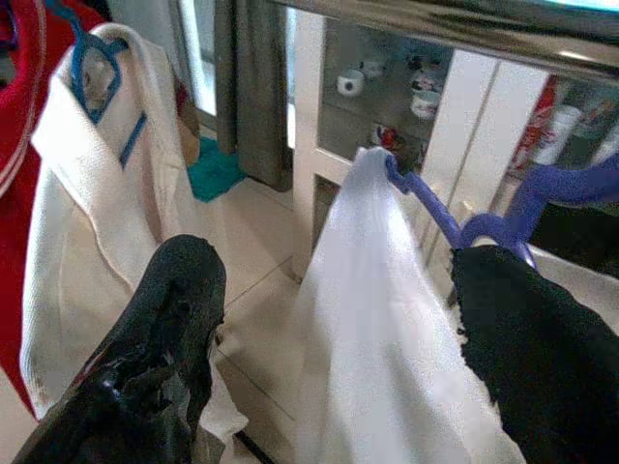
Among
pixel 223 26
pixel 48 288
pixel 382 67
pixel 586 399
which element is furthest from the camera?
pixel 223 26

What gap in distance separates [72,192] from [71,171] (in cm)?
1.1

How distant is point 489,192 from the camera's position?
61.8 centimetres

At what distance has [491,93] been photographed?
1.801ft

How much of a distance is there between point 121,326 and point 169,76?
0.314 meters

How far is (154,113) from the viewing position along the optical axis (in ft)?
1.005

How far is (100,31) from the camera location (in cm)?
25.3

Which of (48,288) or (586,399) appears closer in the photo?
(586,399)

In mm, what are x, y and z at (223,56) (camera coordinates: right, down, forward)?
(-250, -513, 1163)

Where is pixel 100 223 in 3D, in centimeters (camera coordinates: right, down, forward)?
(-11.2, -0.3, 21.1)

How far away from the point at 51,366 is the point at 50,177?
9.3 cm

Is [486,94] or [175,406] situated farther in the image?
[486,94]

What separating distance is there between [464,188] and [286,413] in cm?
62.9

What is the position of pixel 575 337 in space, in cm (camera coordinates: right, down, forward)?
(4.4, 1.8, 6.4)

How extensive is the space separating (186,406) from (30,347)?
156 mm

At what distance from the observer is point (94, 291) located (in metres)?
0.217

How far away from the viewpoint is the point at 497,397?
3.14 inches

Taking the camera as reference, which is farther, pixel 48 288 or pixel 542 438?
pixel 48 288

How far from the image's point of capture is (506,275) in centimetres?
8.3

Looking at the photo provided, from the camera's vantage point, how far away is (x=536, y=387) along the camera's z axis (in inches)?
2.74

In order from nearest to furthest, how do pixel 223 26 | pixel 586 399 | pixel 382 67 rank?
pixel 586 399 → pixel 382 67 → pixel 223 26

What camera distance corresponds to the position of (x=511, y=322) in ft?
0.256

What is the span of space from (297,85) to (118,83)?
55.3cm
